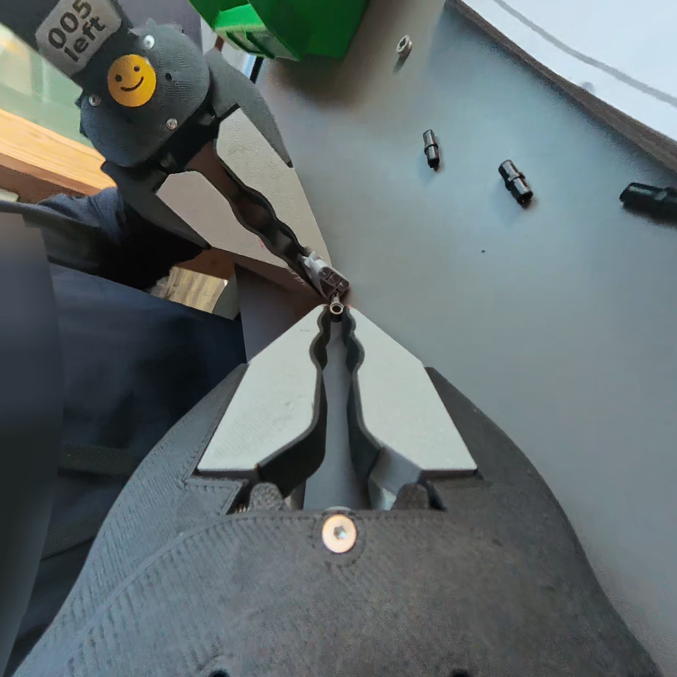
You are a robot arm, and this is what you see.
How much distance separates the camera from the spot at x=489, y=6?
about 10.4 centimeters
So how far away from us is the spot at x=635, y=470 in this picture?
about 6.9 centimeters
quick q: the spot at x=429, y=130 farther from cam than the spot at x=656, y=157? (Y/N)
Y
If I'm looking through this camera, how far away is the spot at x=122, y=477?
about 20.1 centimeters
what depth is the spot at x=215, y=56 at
about 14.6 centimeters
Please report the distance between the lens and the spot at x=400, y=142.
about 14.2 centimeters
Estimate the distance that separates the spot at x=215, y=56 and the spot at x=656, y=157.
about 19.0 centimeters
